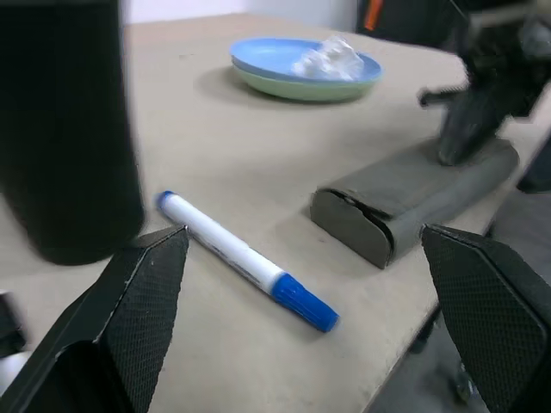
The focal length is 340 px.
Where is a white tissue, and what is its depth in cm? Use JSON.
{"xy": [336, 62], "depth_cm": 37.6}
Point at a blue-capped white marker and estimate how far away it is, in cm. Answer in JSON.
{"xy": [259, 270], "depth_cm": 15.5}
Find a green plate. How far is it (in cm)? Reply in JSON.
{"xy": [297, 90], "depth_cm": 34.5}
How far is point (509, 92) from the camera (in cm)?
20.5
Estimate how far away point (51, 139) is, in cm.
12.5
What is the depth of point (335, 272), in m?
0.17
